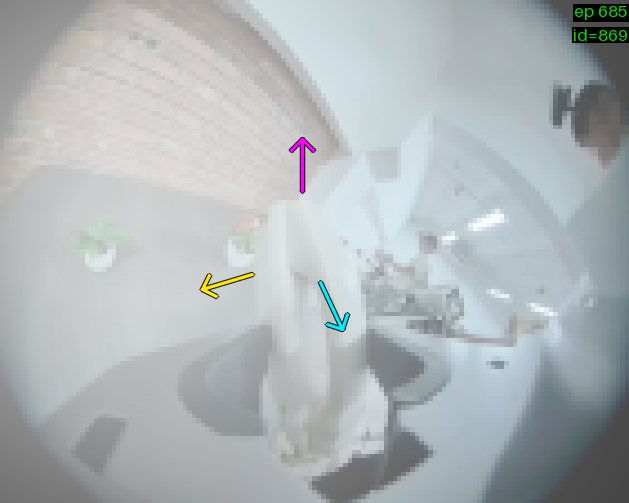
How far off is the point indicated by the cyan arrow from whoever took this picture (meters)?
It's 0.09 m away.
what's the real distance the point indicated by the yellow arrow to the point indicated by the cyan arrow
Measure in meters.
About 0.33 m, straight-line.
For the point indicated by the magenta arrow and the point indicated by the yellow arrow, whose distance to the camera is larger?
It would be the point indicated by the magenta arrow.
